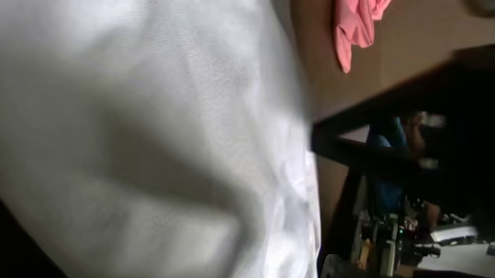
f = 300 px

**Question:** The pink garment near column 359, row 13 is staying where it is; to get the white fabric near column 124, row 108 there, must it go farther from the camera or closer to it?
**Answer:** Farther.

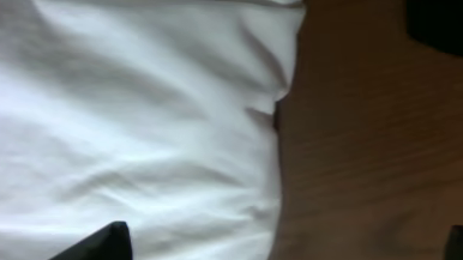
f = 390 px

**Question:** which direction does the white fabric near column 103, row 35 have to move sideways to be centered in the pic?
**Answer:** Right.

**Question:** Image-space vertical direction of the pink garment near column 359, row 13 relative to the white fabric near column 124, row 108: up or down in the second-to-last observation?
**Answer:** Up.

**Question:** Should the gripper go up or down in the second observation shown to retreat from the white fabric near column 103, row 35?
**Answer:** Down.

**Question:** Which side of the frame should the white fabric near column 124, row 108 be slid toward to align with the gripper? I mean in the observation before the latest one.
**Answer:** Right.

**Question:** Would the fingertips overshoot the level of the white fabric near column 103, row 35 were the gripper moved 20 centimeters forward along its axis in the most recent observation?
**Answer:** Yes.

